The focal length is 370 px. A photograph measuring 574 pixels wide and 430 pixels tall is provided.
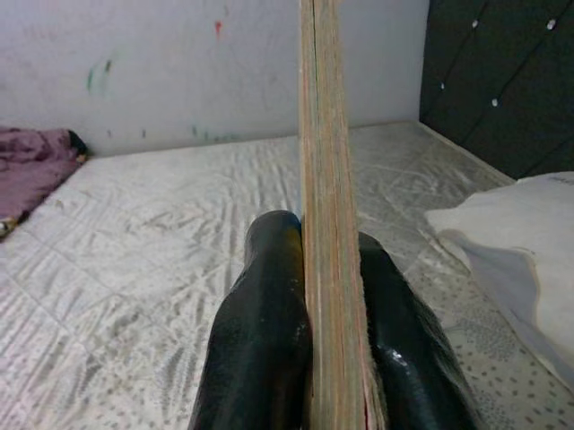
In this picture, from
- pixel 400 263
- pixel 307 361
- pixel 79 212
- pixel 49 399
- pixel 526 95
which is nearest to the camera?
pixel 307 361

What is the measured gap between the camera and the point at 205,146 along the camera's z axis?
131.8 centimetres

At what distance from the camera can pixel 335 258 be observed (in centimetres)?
6.8

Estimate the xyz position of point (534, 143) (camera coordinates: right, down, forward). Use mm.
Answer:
(556, -160, 824)

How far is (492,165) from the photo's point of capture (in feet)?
3.185

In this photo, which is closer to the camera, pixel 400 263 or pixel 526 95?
pixel 400 263

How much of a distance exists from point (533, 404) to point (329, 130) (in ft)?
1.687

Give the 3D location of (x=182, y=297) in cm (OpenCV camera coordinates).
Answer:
(-18.6, 14.7, 63.9)

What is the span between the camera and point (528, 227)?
20.46 inches

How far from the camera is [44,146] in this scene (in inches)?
47.38

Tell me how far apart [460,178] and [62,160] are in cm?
122.2

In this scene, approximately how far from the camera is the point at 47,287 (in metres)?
0.698

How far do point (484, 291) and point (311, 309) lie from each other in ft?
1.999

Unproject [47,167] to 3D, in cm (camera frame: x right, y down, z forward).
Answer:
(-77.0, -14.8, 116.5)

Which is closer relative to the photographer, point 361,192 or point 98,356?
point 98,356

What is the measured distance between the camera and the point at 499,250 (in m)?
0.533

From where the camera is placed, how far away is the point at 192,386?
486mm

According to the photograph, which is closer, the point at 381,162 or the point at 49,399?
the point at 49,399

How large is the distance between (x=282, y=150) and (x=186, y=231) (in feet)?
1.670

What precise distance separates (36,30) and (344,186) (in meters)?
1.438

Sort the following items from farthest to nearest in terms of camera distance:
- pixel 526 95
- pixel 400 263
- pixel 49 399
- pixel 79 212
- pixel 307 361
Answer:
pixel 79 212 > pixel 526 95 > pixel 400 263 > pixel 49 399 > pixel 307 361

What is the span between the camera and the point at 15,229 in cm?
90.5

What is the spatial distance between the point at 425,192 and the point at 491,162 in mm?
234
